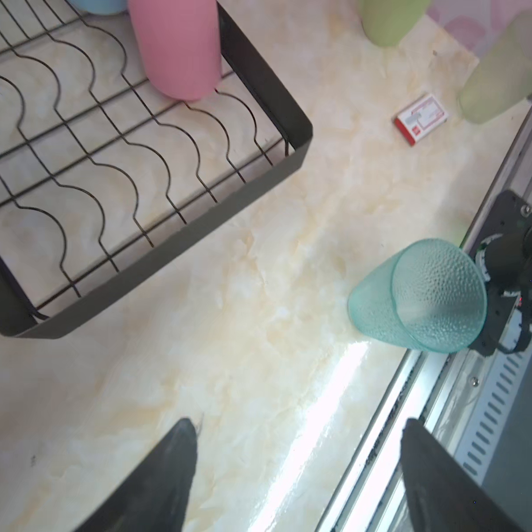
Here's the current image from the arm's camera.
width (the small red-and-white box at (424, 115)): 4 cm
